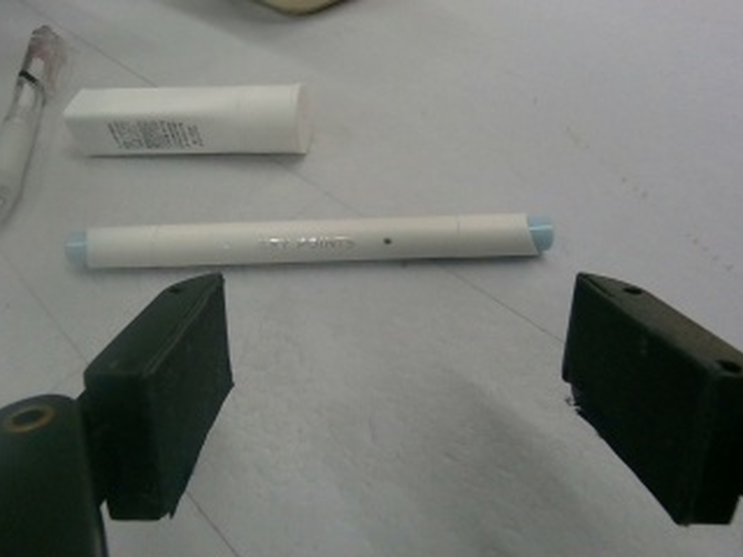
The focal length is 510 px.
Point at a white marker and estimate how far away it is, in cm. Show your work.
Pixel: (467, 235)
Endpoints: (66, 248), (551, 234)
Apparent span = √((551 - 66)² + (248 - 234)²) = 485 px
Real span ≈ 14.7 cm
Depth = focal length × real span / apparent span = 510 × 14.7 / 485 = 15.5 cm
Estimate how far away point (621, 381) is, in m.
0.080
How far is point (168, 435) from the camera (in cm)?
7.0
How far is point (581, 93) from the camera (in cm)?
21.1
